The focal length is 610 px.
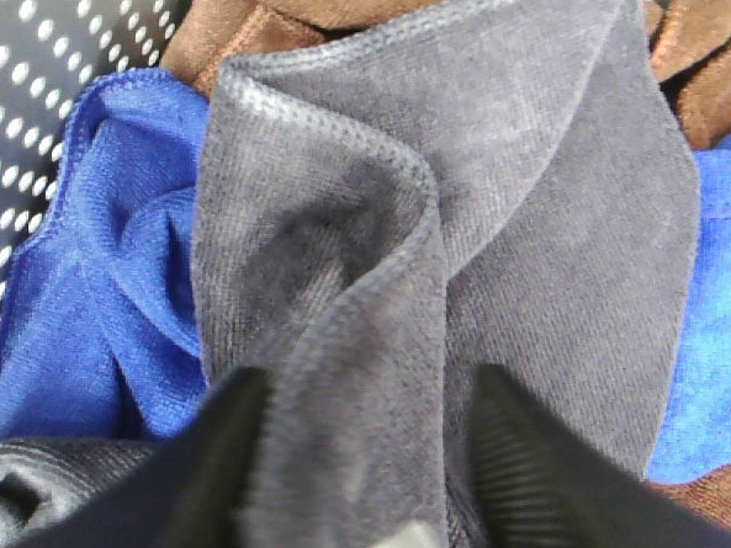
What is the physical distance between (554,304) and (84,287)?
127 mm

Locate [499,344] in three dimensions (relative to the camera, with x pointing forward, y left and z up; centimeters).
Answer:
(16.5, -3.6, -1.9)

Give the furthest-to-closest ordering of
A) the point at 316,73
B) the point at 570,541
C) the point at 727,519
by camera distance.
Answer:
the point at 727,519 > the point at 316,73 > the point at 570,541

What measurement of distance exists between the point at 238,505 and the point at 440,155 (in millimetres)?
95

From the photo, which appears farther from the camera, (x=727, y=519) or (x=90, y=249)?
(x=727, y=519)

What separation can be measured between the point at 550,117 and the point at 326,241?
6.4 centimetres

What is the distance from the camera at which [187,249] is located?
163 millimetres

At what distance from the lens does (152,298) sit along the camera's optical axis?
0.503 ft

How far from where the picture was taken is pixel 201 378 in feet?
0.547

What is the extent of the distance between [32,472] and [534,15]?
0.156m

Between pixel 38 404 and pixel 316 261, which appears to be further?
pixel 38 404

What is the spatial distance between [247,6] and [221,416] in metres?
0.130

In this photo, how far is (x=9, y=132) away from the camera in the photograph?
0.429ft

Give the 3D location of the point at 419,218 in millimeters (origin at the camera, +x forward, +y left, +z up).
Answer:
(129, -12, 12)

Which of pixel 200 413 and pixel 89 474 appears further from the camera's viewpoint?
pixel 89 474

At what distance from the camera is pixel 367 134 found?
0.138m

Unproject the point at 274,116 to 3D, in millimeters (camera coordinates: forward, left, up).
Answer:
(136, 20, 35)

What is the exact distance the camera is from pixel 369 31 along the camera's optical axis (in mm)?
156

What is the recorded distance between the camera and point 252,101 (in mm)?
135

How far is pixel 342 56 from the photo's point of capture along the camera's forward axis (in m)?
0.157

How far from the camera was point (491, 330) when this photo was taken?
0.539ft

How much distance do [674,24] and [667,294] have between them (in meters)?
0.079

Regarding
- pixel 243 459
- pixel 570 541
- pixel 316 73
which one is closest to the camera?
pixel 570 541
